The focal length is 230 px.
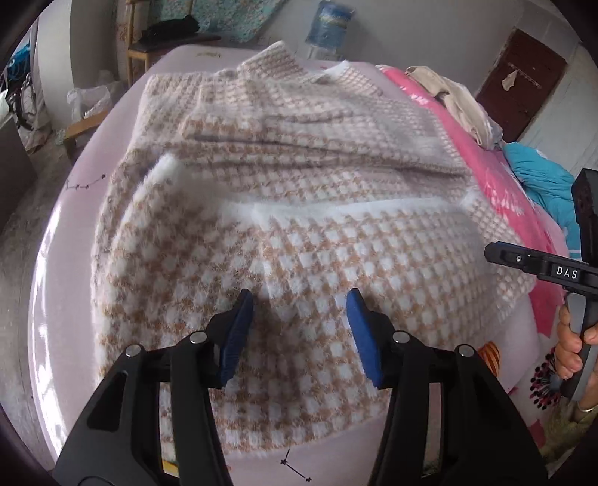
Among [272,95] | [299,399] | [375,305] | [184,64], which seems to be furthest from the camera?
[184,64]

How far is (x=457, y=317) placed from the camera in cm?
11.9

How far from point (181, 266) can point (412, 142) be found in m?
0.282

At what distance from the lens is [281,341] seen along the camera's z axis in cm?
11.1

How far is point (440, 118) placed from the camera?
0.417 meters

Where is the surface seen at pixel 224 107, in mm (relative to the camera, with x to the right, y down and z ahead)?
(-73, -125, 184)

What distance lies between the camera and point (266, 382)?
97 mm

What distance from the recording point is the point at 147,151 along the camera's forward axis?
0.440ft

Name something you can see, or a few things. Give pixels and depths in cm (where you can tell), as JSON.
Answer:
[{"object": "sweater", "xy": [299, 225], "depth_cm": 14.0}, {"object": "bed", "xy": [67, 262]}]

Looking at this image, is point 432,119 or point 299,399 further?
point 432,119

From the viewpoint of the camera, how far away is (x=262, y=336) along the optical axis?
111 mm

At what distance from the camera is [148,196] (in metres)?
0.106

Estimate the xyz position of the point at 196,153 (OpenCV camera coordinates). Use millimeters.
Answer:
(-82, -67, 158)

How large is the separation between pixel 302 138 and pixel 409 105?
27.4 centimetres

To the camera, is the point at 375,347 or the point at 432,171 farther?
the point at 432,171

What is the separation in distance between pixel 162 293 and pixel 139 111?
20.3 centimetres

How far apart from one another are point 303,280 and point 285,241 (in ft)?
0.084

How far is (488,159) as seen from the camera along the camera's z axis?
38.6cm
